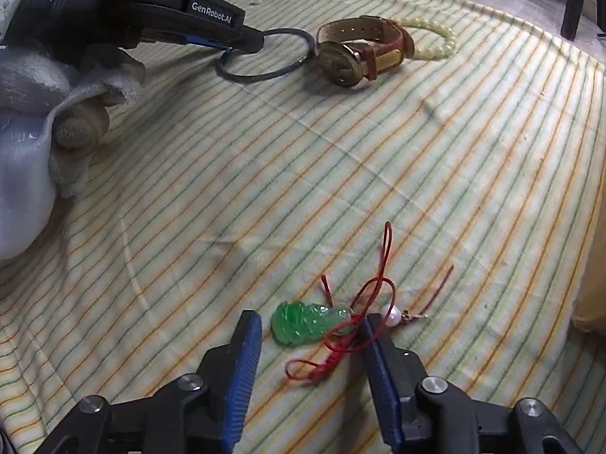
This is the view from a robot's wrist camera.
What is the longest dimension of the green pendant?
A) 107 millimetres
B) 26 millimetres
C) 53 millimetres
B
Give me the width of the green pendant, please. Use mm.
15 millimetres
Depth estimate for the green pendant, please.
A) 331 millimetres
B) 203 millimetres
C) 125 millimetres
C
